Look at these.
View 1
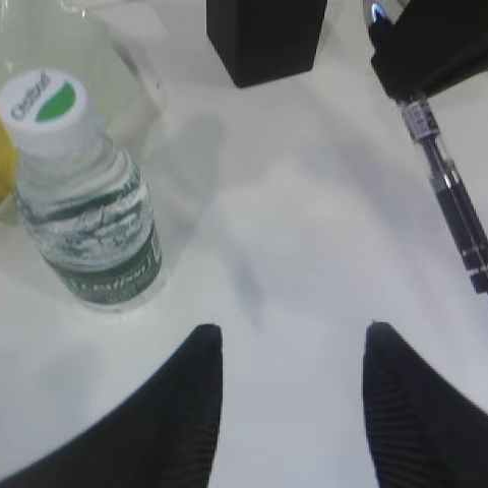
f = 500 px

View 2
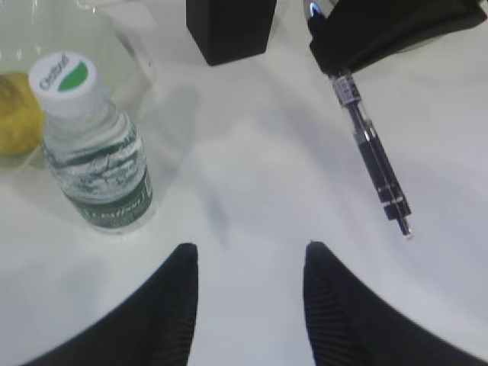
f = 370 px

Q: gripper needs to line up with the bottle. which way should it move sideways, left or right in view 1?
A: left
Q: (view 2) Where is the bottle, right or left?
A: left
